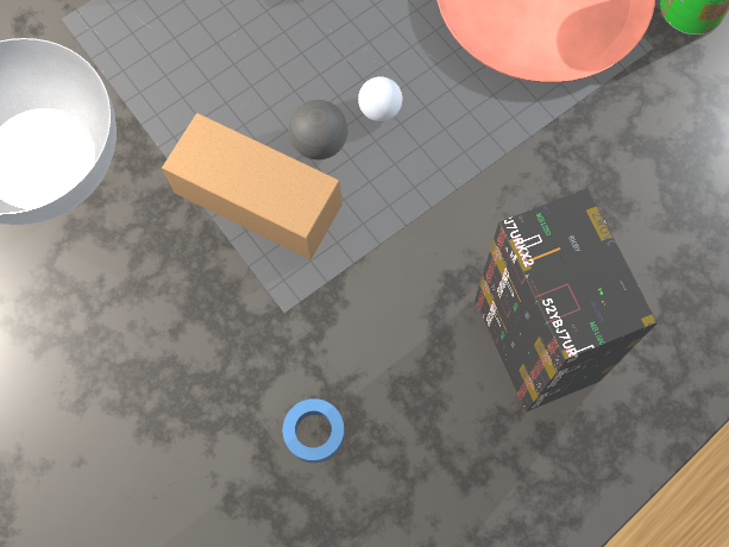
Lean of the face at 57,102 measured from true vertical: 50 degrees
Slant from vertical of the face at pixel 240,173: 90 degrees
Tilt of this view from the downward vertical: 18 degrees
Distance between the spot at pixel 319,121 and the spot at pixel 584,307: 33.0 centimeters
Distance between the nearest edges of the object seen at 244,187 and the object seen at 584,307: 15.3 centimeters
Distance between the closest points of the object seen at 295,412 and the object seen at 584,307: 15.4 centimeters
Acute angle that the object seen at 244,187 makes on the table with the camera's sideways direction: 28 degrees
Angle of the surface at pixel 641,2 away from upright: 64 degrees
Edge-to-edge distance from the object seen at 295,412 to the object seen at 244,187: 13.4 centimeters
